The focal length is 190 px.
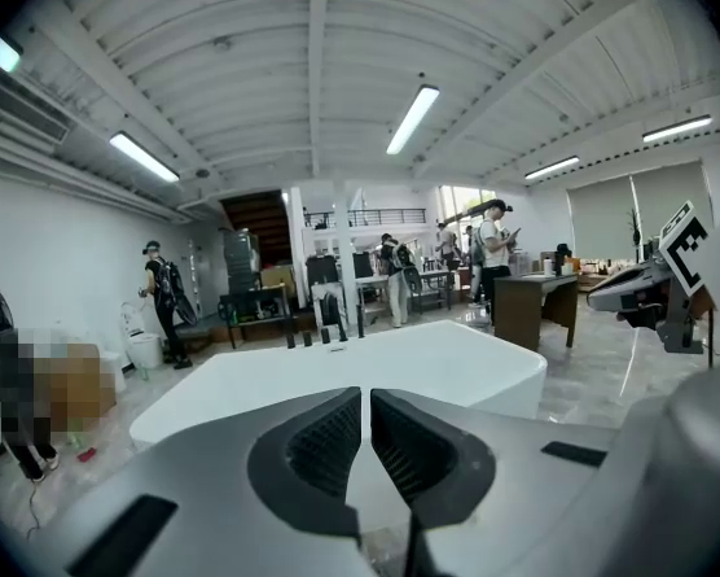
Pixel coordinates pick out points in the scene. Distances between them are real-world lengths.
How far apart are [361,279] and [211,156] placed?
300.2cm

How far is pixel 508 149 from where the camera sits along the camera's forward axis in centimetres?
251.4

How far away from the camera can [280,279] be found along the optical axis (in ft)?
10.52

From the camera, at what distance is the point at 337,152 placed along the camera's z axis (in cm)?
273.1

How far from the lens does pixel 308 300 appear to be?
361.6 centimetres

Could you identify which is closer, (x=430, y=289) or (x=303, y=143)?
(x=303, y=143)

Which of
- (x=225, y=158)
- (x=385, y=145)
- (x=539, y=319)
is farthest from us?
(x=385, y=145)

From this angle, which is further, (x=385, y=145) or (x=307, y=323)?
(x=307, y=323)

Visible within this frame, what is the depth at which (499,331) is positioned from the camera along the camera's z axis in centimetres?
150.9

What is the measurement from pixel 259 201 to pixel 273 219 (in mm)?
518

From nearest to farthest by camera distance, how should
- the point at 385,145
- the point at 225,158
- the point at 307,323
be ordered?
the point at 225,158 → the point at 385,145 → the point at 307,323

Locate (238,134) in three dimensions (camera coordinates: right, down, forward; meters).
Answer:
(-1.506, -1.915, 1.853)

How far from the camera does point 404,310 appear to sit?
303.9 centimetres

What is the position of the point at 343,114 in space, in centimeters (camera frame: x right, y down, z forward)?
(-20.5, -206.9, 189.5)

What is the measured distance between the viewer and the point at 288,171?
2.93m

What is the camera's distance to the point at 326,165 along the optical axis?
308.1 cm

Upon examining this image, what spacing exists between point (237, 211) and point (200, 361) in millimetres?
2867

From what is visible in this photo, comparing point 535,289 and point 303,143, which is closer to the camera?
point 535,289

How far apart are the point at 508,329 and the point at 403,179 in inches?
125.14

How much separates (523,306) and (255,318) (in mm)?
3601

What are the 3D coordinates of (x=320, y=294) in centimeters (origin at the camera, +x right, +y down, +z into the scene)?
(-58.8, 9.5, 288.3)

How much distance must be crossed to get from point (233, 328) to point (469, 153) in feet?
17.11

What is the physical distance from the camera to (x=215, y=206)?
3.12 metres
